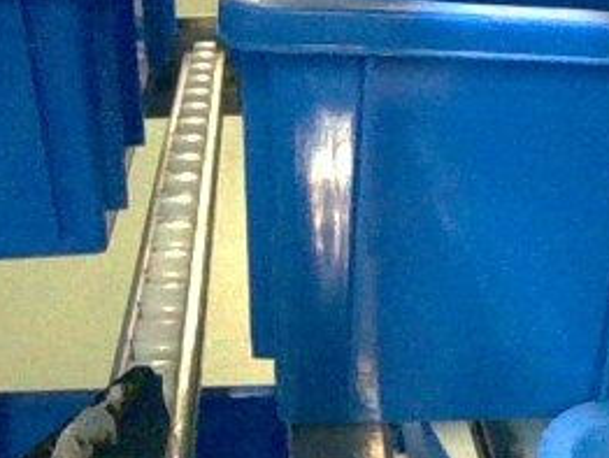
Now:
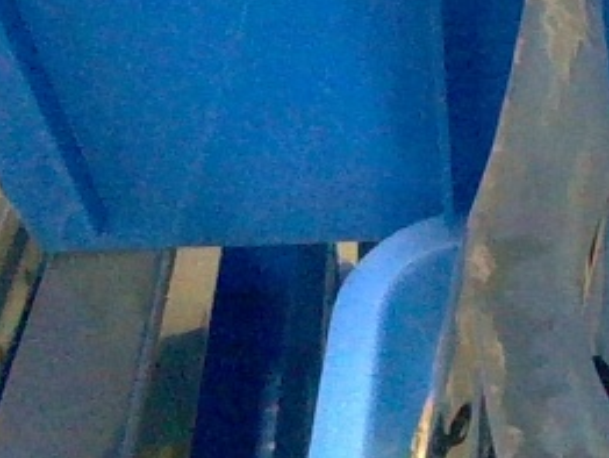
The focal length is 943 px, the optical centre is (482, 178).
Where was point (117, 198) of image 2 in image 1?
[391, 375]
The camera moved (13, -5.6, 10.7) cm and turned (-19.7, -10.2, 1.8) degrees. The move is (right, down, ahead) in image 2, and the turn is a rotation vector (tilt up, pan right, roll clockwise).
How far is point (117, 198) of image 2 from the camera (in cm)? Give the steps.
In image 1: (391, 375)
Lens distortion: small
Corrected for the turn = (391, 375) rotated by (19.7, 10.2, -1.8) degrees = (562, 46)
Disparity in x = 562 − 117 = 445 px
Pixels from centre = 562 − 482 = 80 px
Depth = (focal length × move right − pixels from centre × move ahead) ÷ disparity = (943 × 13 − 80 × 10.7) ÷ 445 = (12259 − 856) ÷ 445 = 11403 ÷ 445 = 25.6 cm
